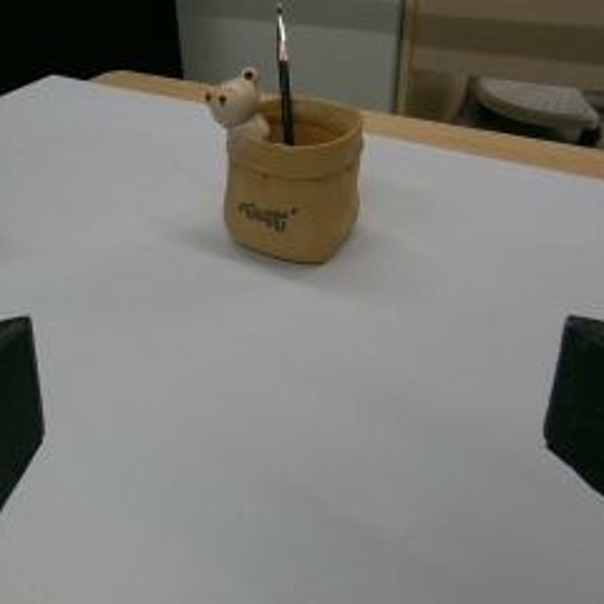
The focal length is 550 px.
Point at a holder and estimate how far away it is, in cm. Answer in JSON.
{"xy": [295, 182], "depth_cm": 29.5}
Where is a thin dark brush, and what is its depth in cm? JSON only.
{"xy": [283, 71], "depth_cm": 33.1}
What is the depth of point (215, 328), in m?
0.30
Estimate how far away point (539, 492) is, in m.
0.21
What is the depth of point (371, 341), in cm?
27.8
